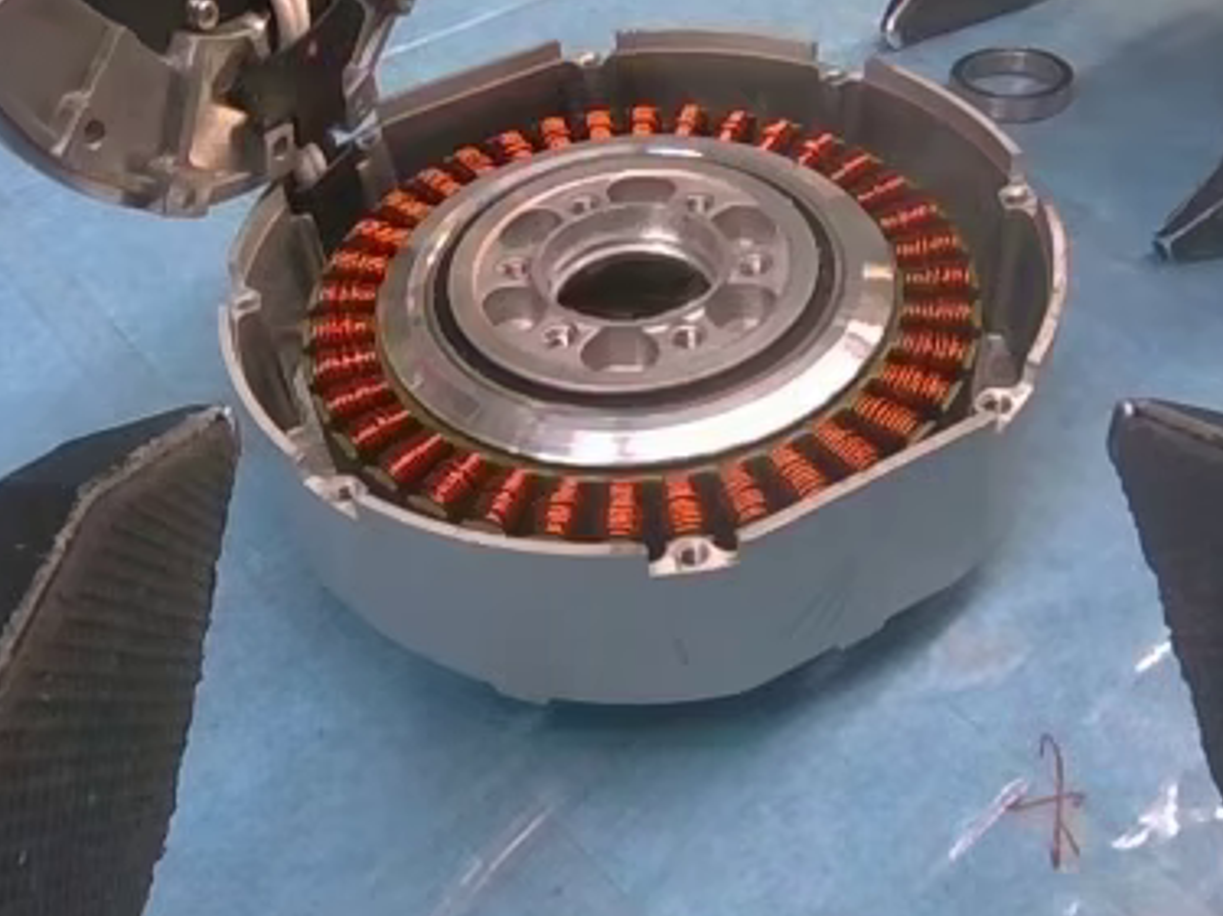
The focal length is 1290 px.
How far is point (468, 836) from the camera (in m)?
0.138
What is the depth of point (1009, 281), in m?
0.154
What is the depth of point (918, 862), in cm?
13.0
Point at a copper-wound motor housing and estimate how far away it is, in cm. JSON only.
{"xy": [637, 373], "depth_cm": 13.9}
